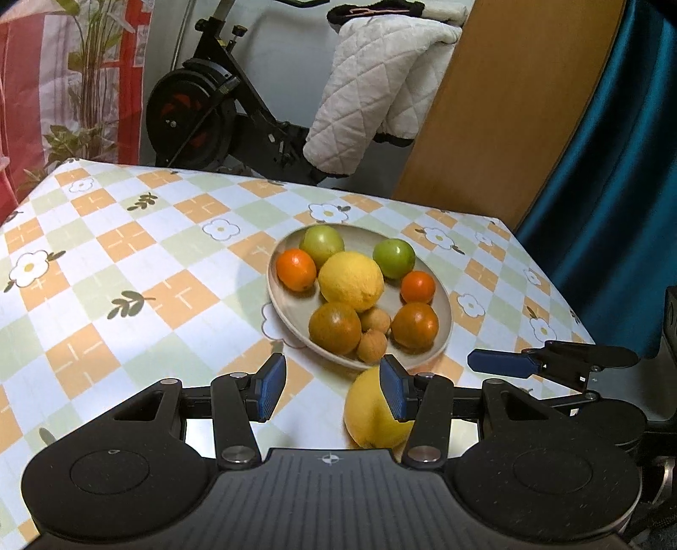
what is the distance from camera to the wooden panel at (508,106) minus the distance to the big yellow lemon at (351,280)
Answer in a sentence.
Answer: It's 239 millimetres deeper.
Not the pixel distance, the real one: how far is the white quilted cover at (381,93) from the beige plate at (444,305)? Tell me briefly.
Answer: Looks like 613 millimetres.
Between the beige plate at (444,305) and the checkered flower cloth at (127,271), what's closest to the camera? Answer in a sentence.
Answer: The nearer one is the checkered flower cloth.
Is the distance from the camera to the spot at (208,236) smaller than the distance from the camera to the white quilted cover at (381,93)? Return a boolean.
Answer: true
